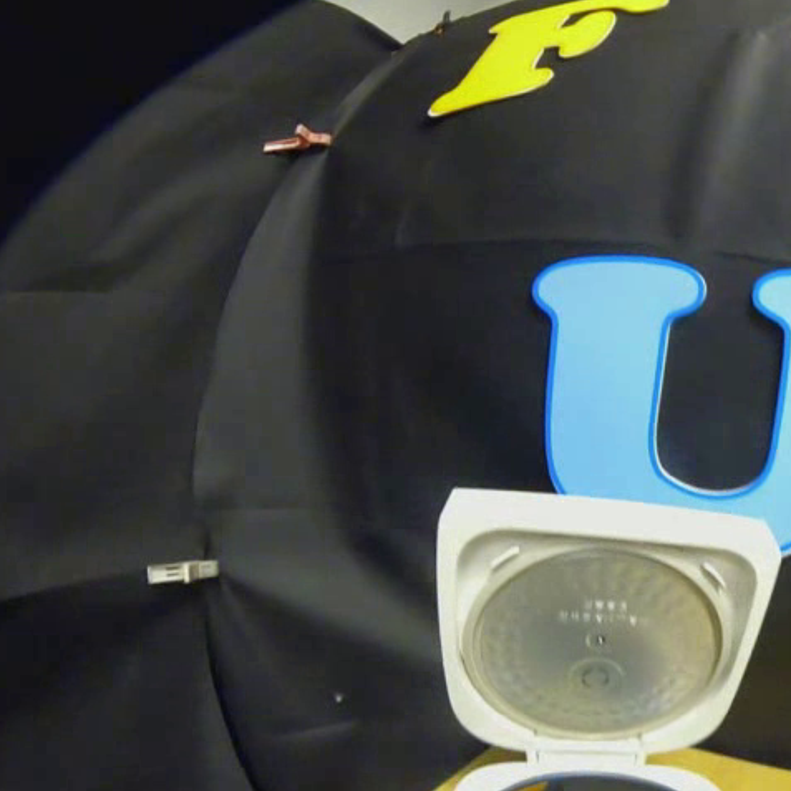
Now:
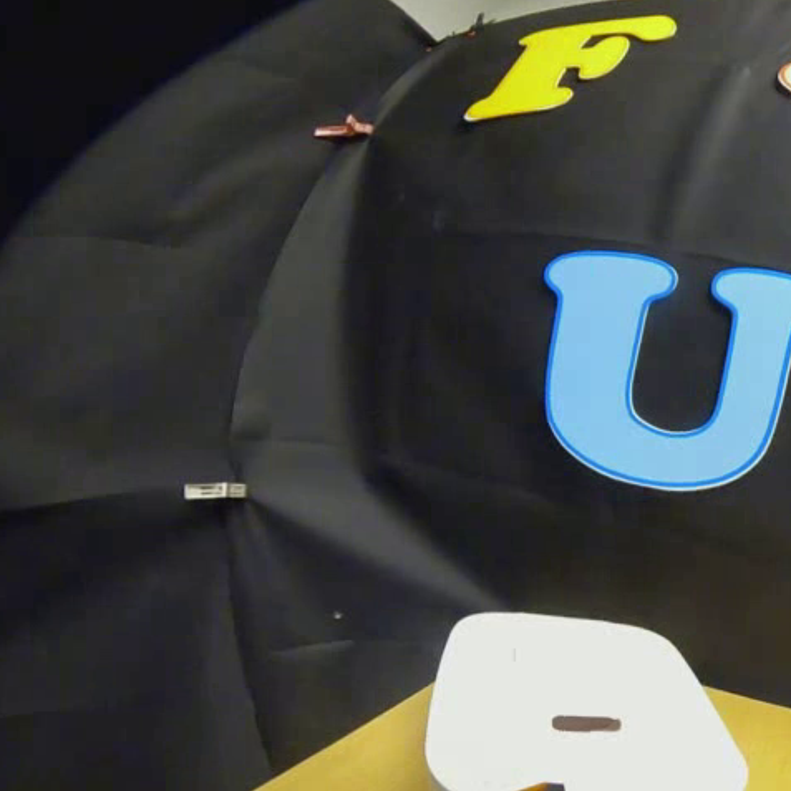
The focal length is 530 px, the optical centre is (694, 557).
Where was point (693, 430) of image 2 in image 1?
[740, 488]
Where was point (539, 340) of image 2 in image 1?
[534, 374]
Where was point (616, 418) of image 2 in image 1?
[639, 474]
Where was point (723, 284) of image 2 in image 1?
[768, 291]
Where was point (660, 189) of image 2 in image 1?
[672, 177]
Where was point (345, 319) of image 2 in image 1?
[310, 359]
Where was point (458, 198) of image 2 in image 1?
[424, 204]
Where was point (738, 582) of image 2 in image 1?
out of view
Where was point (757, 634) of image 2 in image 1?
out of view
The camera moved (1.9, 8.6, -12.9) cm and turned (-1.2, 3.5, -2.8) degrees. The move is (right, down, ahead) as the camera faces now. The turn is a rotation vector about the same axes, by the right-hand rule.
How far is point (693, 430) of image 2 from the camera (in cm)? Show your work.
Same point in image 1: (740, 488)
Lens distortion: too large to triangulate
Depth ≈ 59.8 cm
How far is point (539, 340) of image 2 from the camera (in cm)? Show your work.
Same point in image 1: (534, 374)
Lens distortion: too large to triangulate
Depth ≈ 58.4 cm
